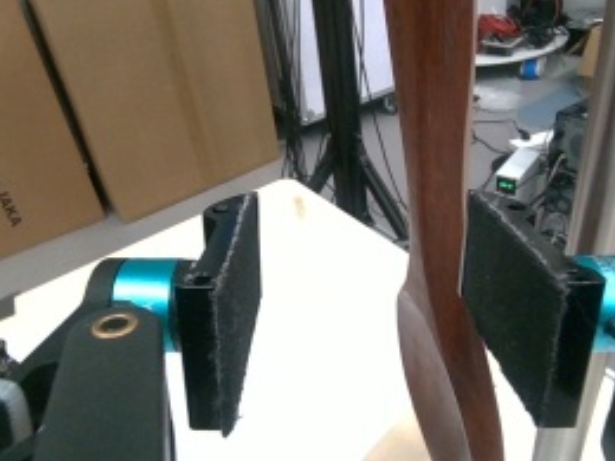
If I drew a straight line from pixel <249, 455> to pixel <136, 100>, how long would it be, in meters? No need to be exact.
About 1.7 metres.
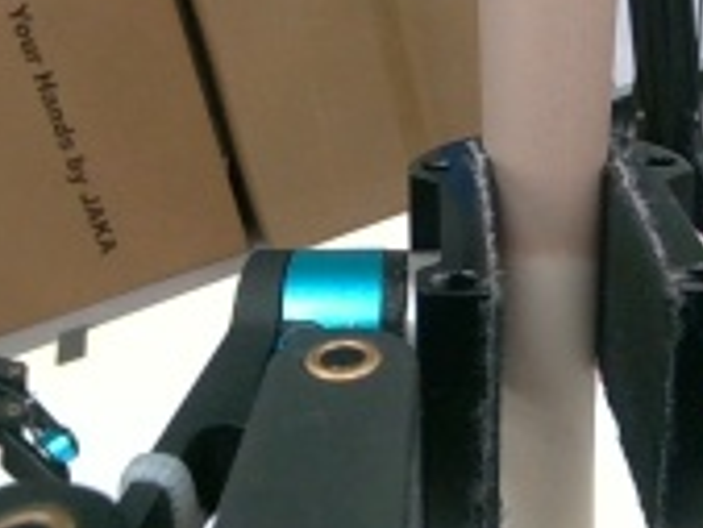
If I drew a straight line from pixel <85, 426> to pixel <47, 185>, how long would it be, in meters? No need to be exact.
About 1.5 metres.
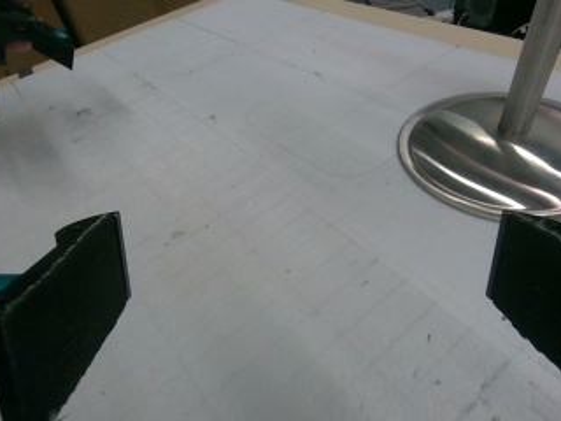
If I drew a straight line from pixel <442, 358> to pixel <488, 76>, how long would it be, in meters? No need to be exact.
About 0.3 metres.
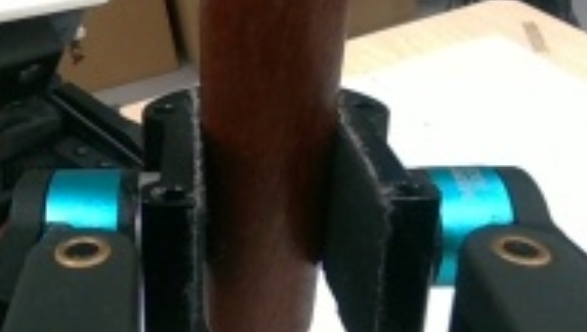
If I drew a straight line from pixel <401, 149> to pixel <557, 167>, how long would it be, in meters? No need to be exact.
About 0.1 metres.
